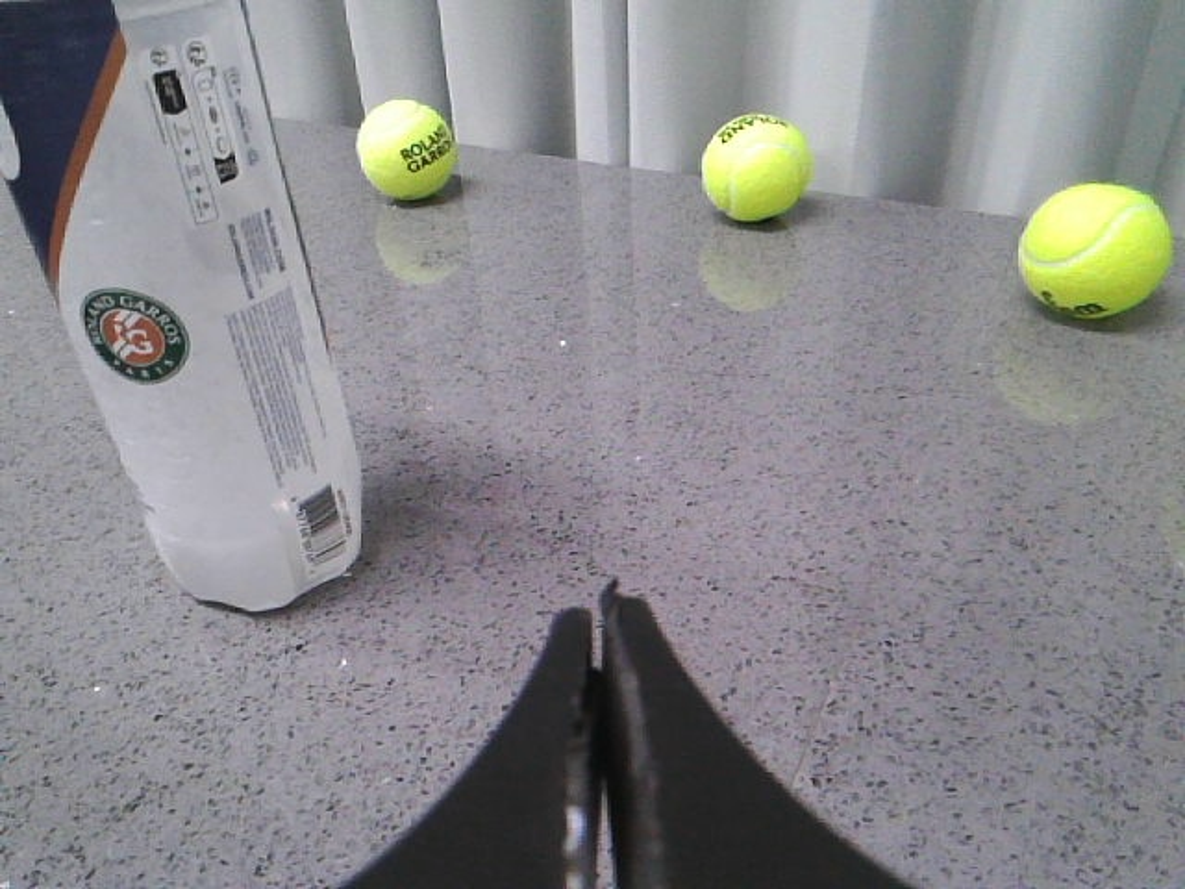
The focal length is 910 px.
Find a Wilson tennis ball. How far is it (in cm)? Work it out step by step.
Location: (404, 139)
Edges: (372, 183), (440, 115)
Size in the image = sqrt((440 - 372)^2 + (183 - 115)^2) = 96 px
Physical size: about 6.7 cm
Distance from the camera = focal length * physical size / size in the image = 910 * 6.7 / 96 = 63.5 cm
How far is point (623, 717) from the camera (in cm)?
8.7
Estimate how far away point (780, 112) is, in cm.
64.9
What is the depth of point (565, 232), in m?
0.608
